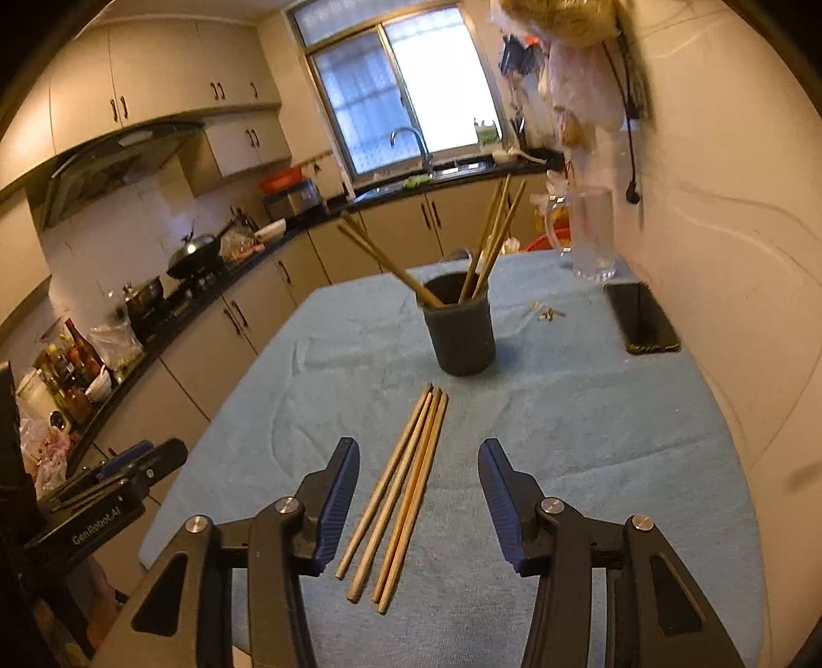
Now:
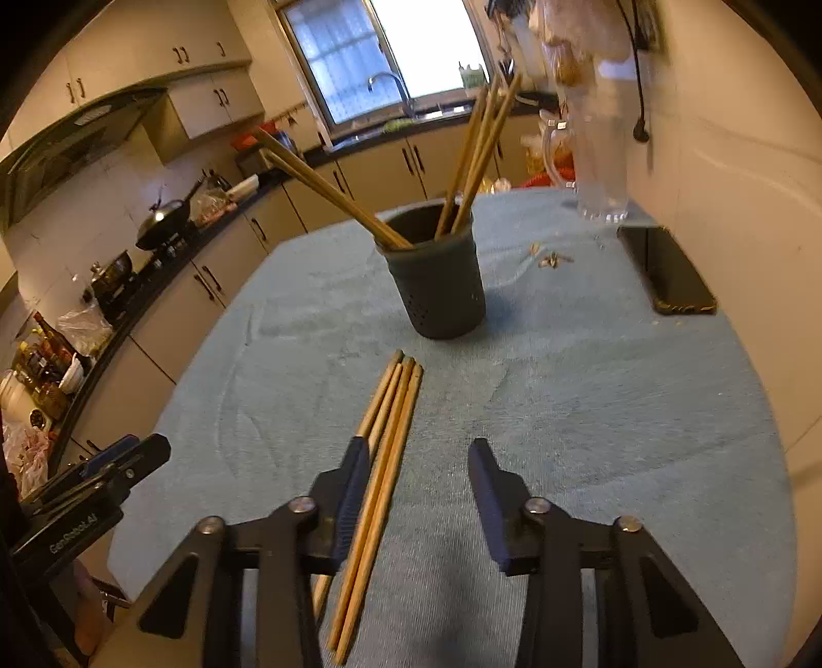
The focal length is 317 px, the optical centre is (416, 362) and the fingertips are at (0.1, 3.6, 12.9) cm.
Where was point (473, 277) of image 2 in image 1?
[487, 329]
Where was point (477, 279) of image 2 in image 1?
[489, 330]
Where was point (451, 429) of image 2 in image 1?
[469, 439]
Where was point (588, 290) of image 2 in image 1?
[575, 338]
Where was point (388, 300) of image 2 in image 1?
[418, 344]
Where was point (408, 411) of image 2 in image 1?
[437, 427]
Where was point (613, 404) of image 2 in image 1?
[589, 419]
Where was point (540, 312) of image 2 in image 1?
[537, 354]
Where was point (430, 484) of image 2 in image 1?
[454, 476]
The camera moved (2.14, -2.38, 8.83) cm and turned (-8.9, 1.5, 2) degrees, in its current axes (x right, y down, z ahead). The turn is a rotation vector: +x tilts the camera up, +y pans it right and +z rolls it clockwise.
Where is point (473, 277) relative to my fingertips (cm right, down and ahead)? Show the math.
In image 1: (487, 329)
Lens distortion: small
With the camera's turn undone = (487, 329) rotated by (8.9, -1.5, -2) degrees = (478, 276)
Shift in x = 478 − 473 = 5 px, too small to triangulate
Estimated depth ≈ 25.1 cm
Right of the camera ≈ 4.7 cm
Down from the camera ≈ -7.0 cm
From the fingertips = (right, down, depth) − fingertips = (4.7, -7.0, 25.1) − (0.1, 3.6, 12.9) = (4.6, -10.6, 12.2) cm
Between the fingers? no
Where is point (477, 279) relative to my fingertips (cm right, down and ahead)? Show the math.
In image 1: (489, 330)
Lens distortion: small
With the camera's turn undone = (489, 330) rotated by (8.9, -1.5, -2) degrees = (480, 277)
Shift in x = 480 − 477 = 3 px, too small to triangulate
Estimated depth ≈ 25.7 cm
Right of the camera ≈ 5.1 cm
Down from the camera ≈ -7.0 cm
From the fingertips = (right, down, depth) − fingertips = (5.1, -7.0, 25.7) − (0.1, 3.6, 12.9) = (5.0, -10.6, 12.8) cm
Between the fingers? no
